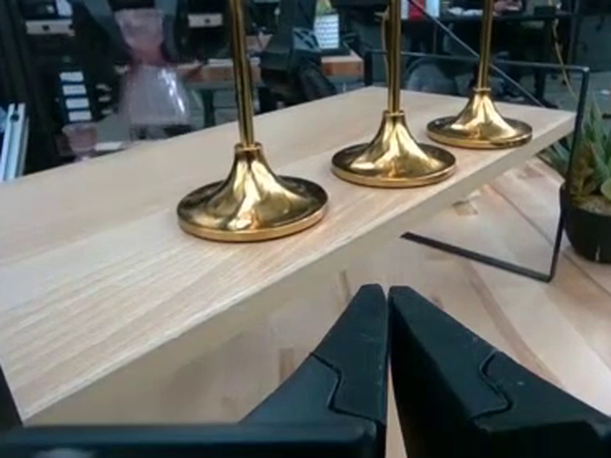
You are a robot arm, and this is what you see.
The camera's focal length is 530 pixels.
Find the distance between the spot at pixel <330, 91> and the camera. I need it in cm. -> about 71.2 cm
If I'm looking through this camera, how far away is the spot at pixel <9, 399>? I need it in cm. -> about 13.1 cm
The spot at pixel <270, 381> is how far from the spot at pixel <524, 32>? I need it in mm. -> about 3753 mm
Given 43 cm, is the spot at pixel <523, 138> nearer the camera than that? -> yes
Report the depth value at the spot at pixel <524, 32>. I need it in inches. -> about 137.5 in
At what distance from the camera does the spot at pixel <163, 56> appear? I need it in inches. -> about 18.4 in
